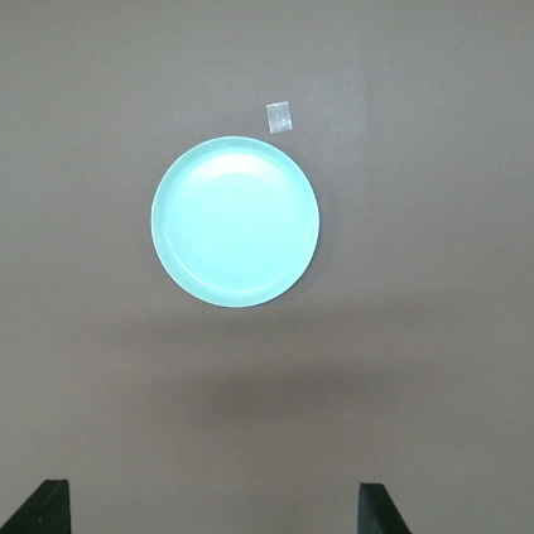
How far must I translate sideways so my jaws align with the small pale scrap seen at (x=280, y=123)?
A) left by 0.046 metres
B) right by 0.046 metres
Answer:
B) right by 0.046 metres
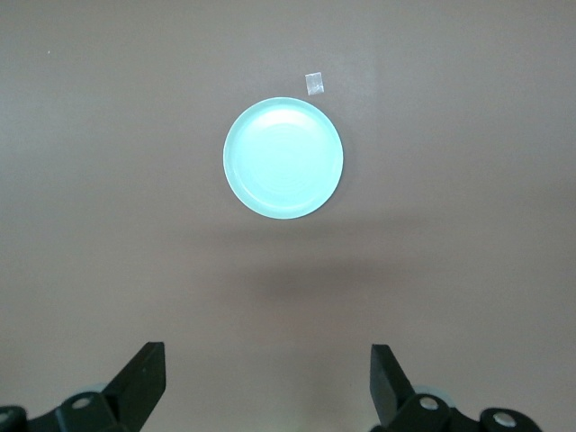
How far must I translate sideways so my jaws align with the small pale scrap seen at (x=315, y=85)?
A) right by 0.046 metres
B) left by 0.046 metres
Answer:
A) right by 0.046 metres
